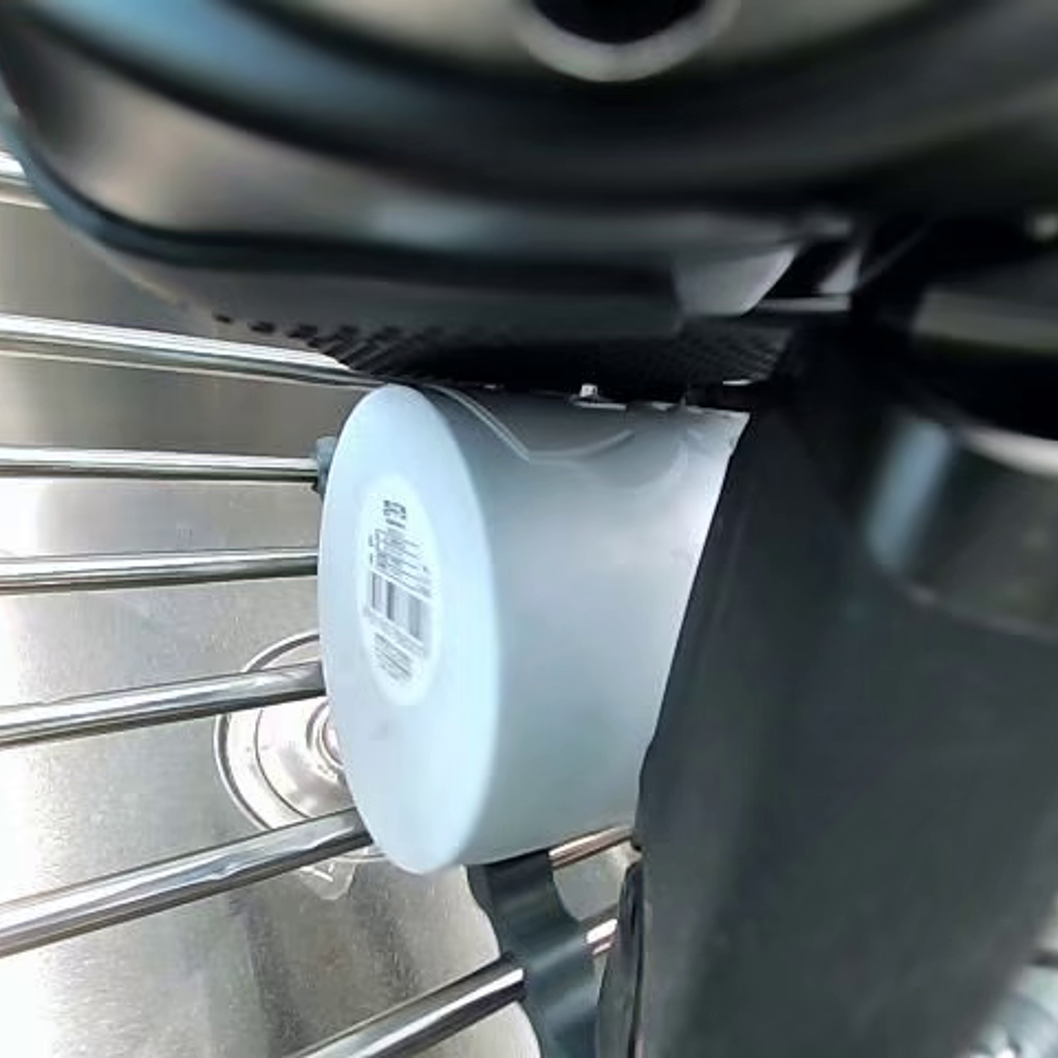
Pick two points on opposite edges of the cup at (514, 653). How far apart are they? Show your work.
Real size ≈ 5.9 cm
Edges: (496, 861), (536, 404)
Apparent size = √((536 − 496)² + (861 − 404)²) = 459 px
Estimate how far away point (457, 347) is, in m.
0.070
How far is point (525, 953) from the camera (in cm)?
10.5
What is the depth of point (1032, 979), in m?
0.102
